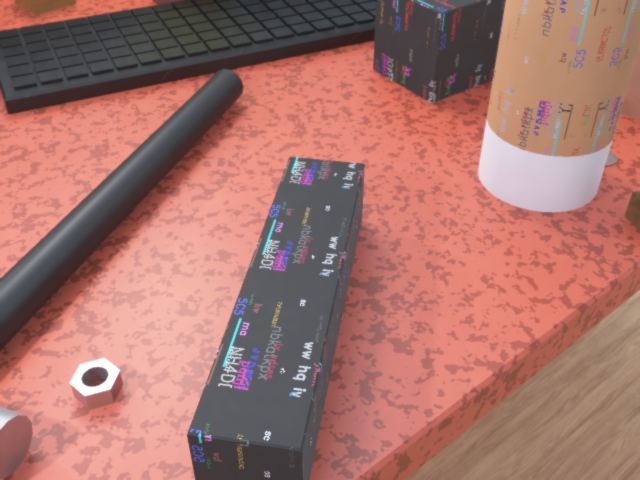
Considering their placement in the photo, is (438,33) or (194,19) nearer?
(438,33)

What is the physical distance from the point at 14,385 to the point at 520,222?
0.292 meters

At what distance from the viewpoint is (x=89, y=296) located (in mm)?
389

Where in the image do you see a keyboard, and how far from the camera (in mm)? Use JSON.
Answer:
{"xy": [168, 45], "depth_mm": 594}

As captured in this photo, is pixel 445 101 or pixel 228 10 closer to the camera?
pixel 445 101

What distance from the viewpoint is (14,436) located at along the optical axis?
0.301m

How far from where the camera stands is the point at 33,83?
1.780ft

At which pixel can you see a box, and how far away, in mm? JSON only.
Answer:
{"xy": [282, 331], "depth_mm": 314}

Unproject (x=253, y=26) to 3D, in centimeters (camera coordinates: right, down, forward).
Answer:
(-5.7, -18.2, 62.4)

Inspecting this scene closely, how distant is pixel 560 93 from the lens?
399mm

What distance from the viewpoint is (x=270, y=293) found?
0.333 m

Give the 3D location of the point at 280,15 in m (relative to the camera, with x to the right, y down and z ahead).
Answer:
(-0.035, -0.197, 0.643)

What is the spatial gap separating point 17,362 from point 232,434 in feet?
0.458

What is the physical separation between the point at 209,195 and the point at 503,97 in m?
0.188

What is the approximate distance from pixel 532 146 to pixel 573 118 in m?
0.028

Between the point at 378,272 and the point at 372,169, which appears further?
the point at 372,169

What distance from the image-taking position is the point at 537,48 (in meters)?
0.391

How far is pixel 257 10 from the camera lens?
65.1 cm

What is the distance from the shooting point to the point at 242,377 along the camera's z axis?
29.4 centimetres
